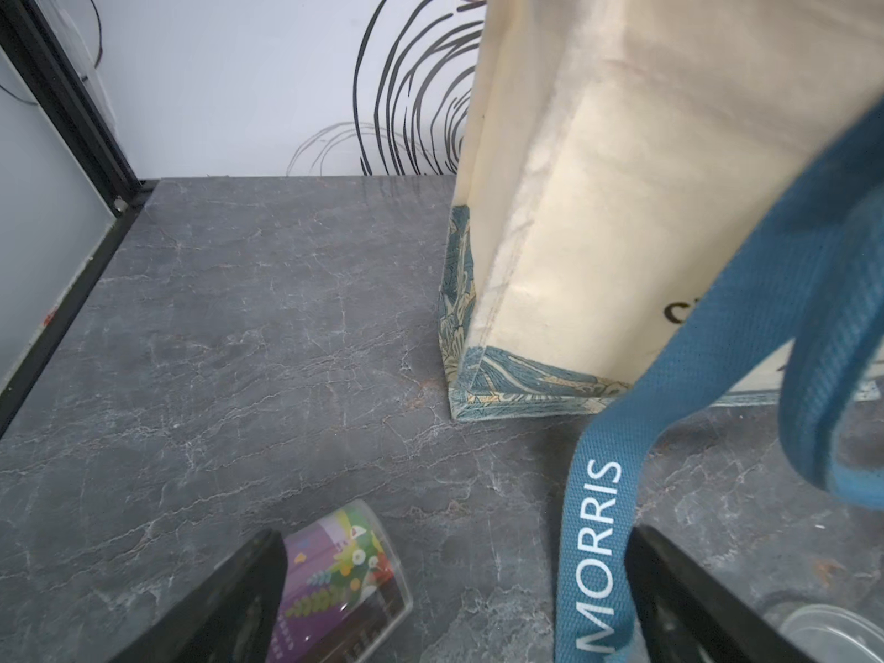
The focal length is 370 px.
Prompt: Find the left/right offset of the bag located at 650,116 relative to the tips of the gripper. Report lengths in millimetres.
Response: Something like 53 millimetres right.

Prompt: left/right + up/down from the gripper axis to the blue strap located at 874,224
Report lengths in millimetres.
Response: You'd move 93 millimetres right and 72 millimetres up.

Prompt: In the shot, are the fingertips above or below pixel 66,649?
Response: The fingertips appear above pixel 66,649 in the shot.

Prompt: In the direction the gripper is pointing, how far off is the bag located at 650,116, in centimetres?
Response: Estimated 5.1 centimetres.

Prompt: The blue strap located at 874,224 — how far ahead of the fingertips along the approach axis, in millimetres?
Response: I'd say 21 millimetres.

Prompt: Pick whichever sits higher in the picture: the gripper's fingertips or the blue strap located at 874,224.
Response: The blue strap located at 874,224 is higher in the picture.

